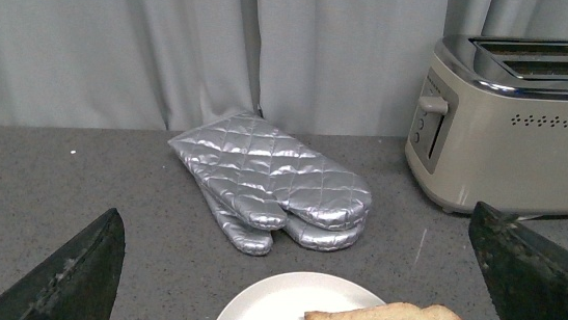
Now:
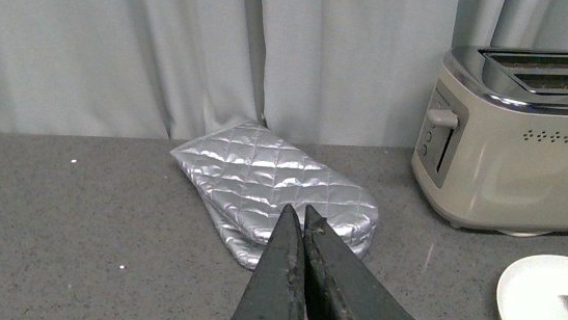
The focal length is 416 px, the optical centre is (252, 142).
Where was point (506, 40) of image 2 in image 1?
[496, 29]
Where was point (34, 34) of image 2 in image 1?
[33, 28]
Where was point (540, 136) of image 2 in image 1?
[527, 120]
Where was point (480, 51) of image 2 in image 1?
[470, 40]
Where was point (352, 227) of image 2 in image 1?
[346, 211]
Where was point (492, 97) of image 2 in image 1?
[481, 83]
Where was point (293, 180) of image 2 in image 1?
[288, 167]
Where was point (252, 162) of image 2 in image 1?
[249, 151]
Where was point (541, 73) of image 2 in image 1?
[529, 60]
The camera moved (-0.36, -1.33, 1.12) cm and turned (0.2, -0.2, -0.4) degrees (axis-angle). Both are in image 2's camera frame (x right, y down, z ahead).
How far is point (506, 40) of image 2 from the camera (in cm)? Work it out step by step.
Same point in image 1: (496, 29)
Lens distortion: small
With the camera's turn undone = (496, 29) rotated by (-0.2, 0.2, 0.4) degrees = (499, 32)
Parallax in y = 32 - 40 = -8 px, too small to triangulate
Estimated depth ≈ 58.5 cm
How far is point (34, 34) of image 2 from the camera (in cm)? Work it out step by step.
Same point in image 1: (33, 28)
Lens distortion: small
With the camera's turn undone = (33, 28) rotated by (-0.2, 0.2, 0.4) degrees = (36, 28)
Parallax in y = 28 - 34 = -6 px, too small to triangulate
Estimated depth ≈ 58.9 cm
